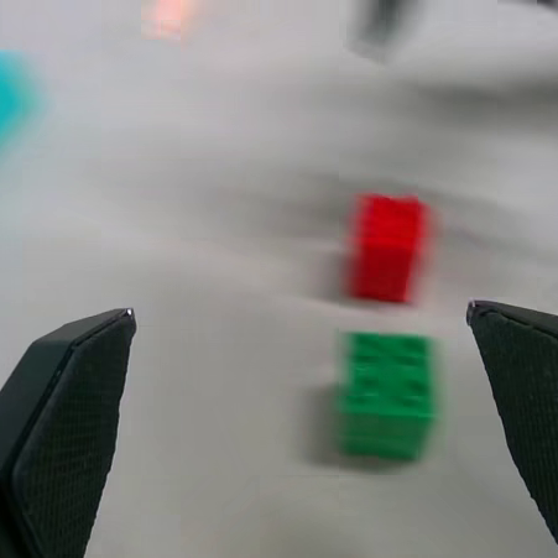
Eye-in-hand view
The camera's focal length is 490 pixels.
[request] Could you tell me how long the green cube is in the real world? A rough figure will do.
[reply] About 45mm
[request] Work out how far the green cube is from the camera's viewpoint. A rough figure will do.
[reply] About 154mm
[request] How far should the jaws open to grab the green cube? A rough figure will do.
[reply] About 29mm
